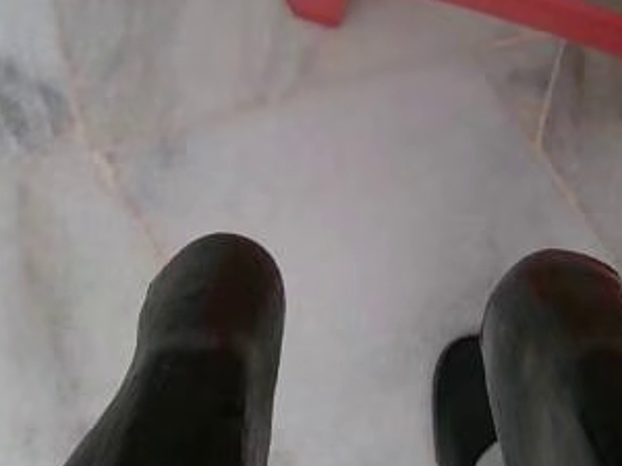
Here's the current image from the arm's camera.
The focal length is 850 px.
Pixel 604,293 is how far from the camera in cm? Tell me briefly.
The range from the camera to pixel 604,293 is 9.0 cm.
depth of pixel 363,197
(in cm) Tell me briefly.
From where the picture was taken, pixel 363,197 is about 65.0 cm away.
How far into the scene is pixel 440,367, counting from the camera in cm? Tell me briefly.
Measured from the camera, pixel 440,367 is 62.8 cm away.
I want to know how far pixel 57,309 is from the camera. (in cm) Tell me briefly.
From the lens, pixel 57,309 is about 67.6 cm away.
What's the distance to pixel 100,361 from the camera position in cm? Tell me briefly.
From the viewpoint of this photo, pixel 100,361 is 66.8 cm away.
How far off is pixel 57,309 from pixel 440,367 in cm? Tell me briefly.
The segment joining pixel 440,367 and pixel 57,309 has a length of 30.8 cm.
